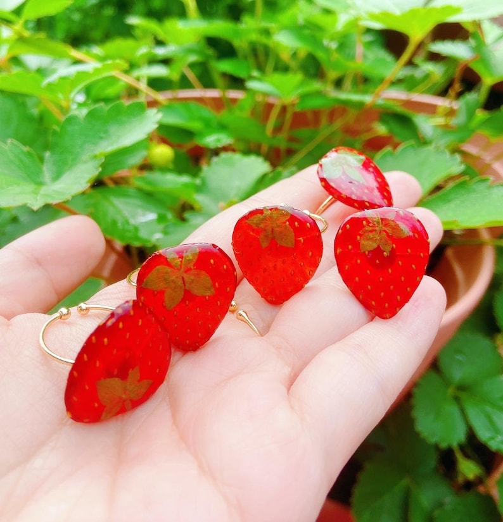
Q: What's the as-the-crow-flies distance from point [152, 241] to the terracotta plant pot @ [455, 261]?
A. 819 mm
B. 494 mm
C. 180 mm
D. 299 mm
A: C.
Q: Check: the terracotta plant pot @ [455, 261] nearer than 210 mm to camera?
A. No
B. Yes
A: A.
Q: Point [380, 1]: less than 300 mm from camera?
A. No
B. Yes
A: A.
Q: What's the range from the camera to point [396, 434]?
A. 448 mm
B. 288 mm
C. 185 mm
A: A.
Q: How far is point [152, 241] from me, looking through this camera?
A. 257 mm
B. 391 mm
A: B.
Q: Tell me how far into the scene point [27, 79] sits, measured from the camera.
A. 250 mm
B. 379 mm
A: B.
Q: What's the distance between point [27, 79] and point [380, 1]?
A. 402 mm
B. 839 mm
C. 92 mm
D. 193 mm
A: D.
